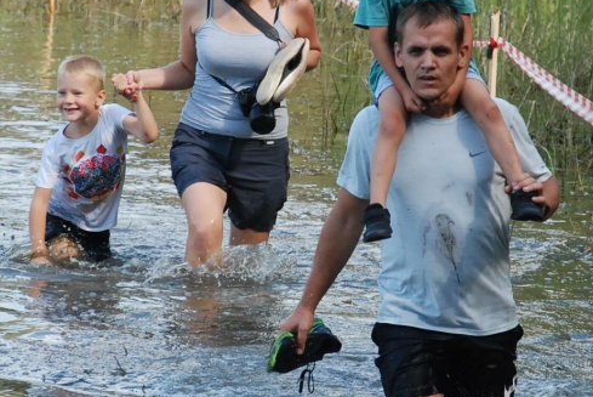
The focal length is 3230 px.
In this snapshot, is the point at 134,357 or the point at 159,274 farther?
the point at 159,274

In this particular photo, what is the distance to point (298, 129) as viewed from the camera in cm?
2249

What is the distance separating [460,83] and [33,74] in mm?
15811

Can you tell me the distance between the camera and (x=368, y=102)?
936 inches

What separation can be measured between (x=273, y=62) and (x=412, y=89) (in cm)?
407

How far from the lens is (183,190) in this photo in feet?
49.3

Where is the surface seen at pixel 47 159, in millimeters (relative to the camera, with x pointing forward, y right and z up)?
(15345, -1182, 184)

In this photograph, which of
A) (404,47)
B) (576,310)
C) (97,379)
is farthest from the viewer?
(576,310)

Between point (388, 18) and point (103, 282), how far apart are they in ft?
8.37

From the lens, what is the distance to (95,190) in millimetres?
15392

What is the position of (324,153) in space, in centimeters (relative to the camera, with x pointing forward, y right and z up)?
(2104, 18, 29)

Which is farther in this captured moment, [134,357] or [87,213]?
[87,213]

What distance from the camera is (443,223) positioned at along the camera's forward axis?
1000cm

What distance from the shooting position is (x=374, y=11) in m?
13.0

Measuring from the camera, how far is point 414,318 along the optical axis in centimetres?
1011

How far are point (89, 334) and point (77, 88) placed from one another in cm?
234

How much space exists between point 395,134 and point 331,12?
2120 centimetres

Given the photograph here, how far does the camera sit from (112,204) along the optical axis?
1558cm

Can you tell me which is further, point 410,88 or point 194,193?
point 194,193

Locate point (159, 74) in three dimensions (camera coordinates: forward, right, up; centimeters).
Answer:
(1485, -63, 57)

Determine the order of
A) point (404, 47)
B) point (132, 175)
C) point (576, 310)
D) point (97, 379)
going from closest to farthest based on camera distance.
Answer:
point (404, 47)
point (97, 379)
point (576, 310)
point (132, 175)

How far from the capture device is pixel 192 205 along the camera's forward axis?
582 inches

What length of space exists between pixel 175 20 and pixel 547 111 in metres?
11.2
